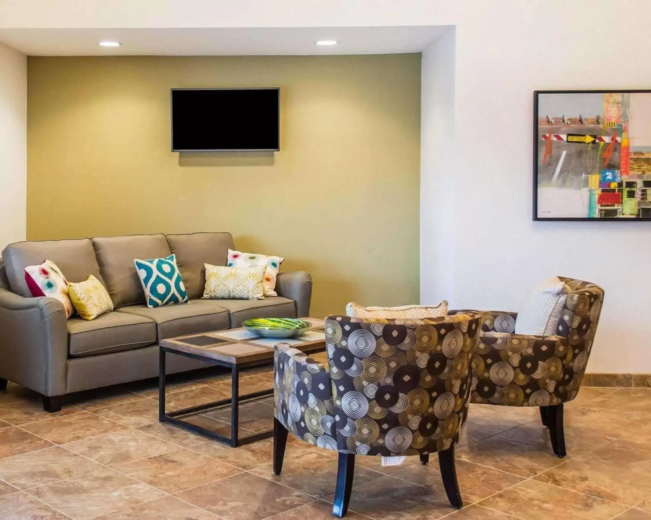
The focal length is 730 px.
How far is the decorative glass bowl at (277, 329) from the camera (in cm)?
400.4
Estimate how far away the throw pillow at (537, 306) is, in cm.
356.6
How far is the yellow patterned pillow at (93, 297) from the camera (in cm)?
454.3
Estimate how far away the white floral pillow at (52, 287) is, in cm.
442.2
